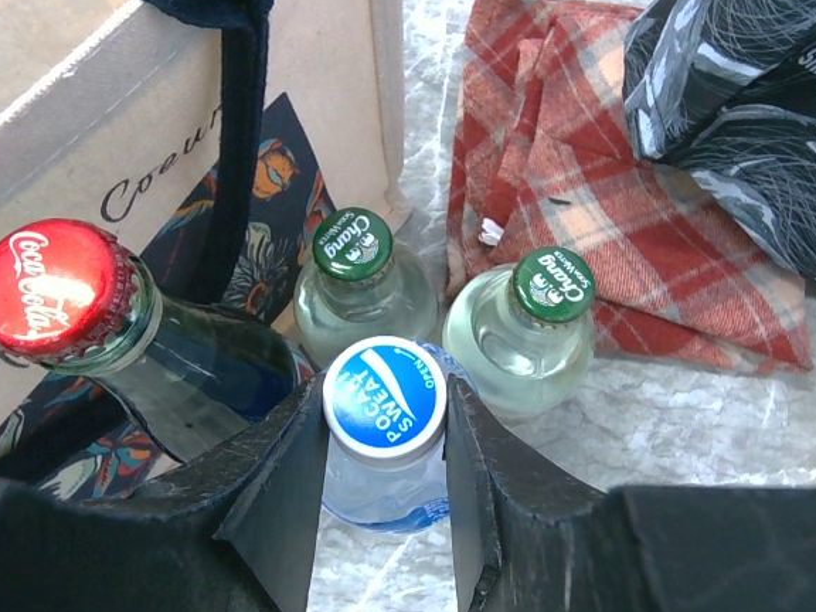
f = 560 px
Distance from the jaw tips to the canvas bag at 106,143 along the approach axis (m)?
0.035
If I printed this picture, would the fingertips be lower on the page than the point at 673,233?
yes
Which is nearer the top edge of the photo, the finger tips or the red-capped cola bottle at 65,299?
the red-capped cola bottle at 65,299
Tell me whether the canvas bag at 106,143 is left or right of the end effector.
left
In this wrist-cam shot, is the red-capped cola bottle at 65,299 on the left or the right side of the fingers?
left
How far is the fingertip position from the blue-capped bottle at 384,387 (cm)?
1.7
